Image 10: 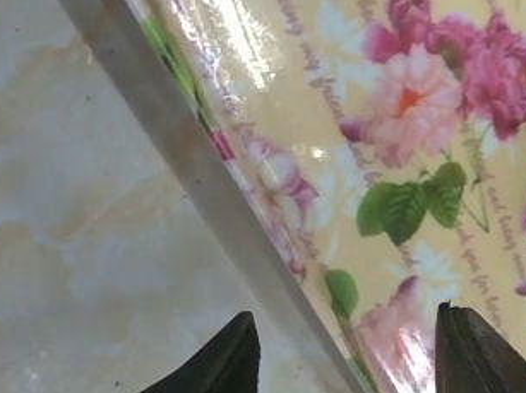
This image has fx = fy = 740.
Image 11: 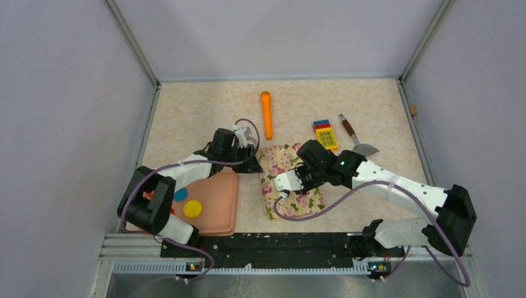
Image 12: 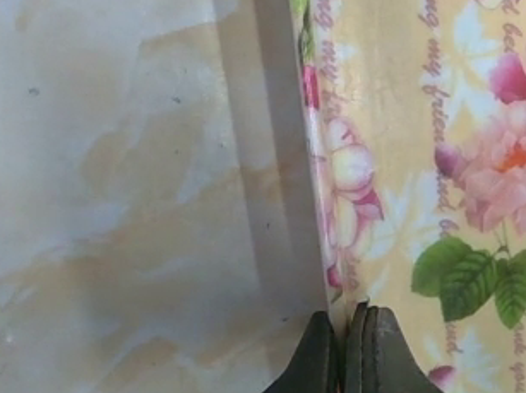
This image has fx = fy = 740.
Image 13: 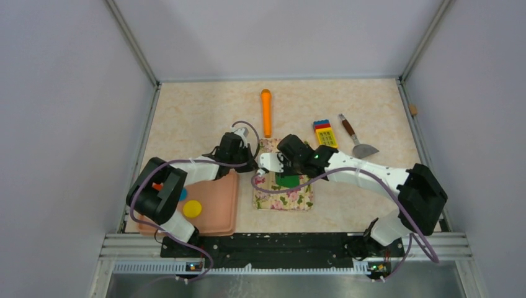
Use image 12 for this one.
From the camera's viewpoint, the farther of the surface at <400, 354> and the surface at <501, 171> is the surface at <501, 171>.
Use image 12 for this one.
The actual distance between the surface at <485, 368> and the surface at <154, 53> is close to 102 millimetres.
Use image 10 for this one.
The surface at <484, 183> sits 210 millimetres from the camera.
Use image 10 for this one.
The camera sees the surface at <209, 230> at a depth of 176 millimetres.
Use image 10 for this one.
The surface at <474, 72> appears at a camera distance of 201 millimetres.
